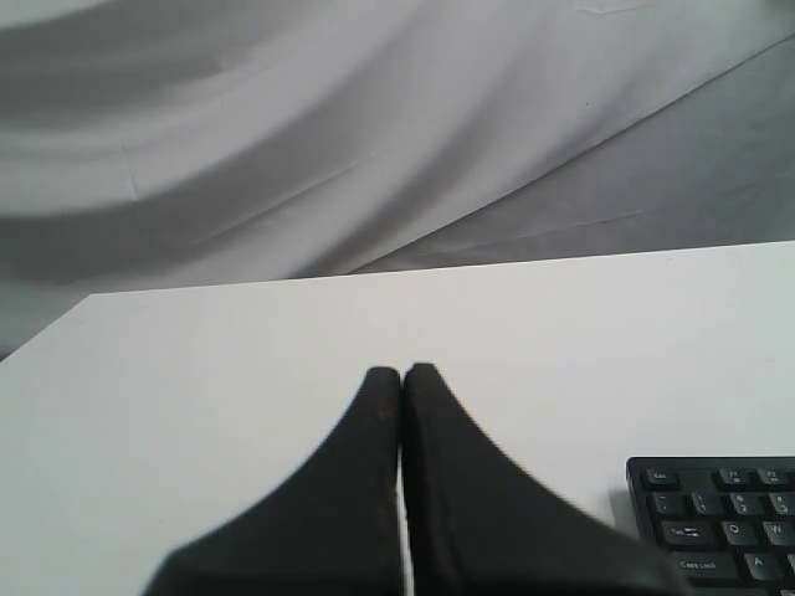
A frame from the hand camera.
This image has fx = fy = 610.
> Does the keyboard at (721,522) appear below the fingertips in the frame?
yes
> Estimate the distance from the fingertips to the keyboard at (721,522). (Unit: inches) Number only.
10
